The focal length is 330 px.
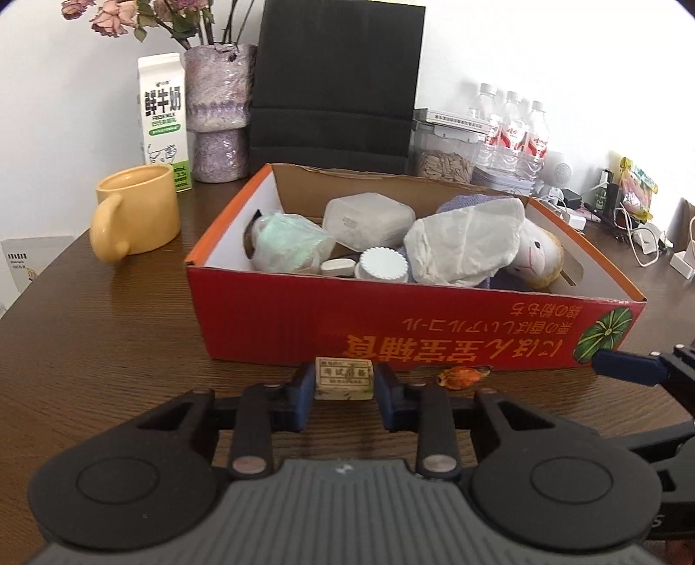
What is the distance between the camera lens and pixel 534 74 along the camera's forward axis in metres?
0.485

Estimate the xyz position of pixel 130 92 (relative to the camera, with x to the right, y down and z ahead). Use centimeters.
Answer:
(-44.3, -40.7, 46.7)

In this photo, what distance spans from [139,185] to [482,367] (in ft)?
1.104

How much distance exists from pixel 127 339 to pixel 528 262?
31.4 cm

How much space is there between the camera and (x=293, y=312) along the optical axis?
0.168 m

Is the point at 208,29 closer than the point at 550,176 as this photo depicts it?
Yes

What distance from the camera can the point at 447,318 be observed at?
0.562ft

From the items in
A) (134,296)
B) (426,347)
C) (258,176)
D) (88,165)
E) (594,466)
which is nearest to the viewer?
(594,466)

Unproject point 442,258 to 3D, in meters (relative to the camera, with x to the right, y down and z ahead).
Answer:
(0.071, -0.023, 0.229)

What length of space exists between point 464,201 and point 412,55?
30.2 cm

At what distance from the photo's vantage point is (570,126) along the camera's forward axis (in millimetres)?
543

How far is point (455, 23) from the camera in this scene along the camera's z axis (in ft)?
1.430

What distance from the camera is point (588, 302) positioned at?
16.8cm

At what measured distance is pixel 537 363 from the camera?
0.664 feet

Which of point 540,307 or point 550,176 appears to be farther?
point 550,176

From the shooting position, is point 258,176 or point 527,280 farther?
point 258,176

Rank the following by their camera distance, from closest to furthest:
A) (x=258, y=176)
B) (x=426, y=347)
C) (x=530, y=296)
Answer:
(x=530, y=296), (x=426, y=347), (x=258, y=176)

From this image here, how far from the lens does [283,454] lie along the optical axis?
149 mm

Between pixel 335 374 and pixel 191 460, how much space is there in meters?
0.090

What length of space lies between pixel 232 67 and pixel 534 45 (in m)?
0.597

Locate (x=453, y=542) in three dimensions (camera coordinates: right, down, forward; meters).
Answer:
(0.017, 0.040, 0.037)

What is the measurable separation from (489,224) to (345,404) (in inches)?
6.12

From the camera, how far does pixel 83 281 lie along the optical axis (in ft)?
0.815
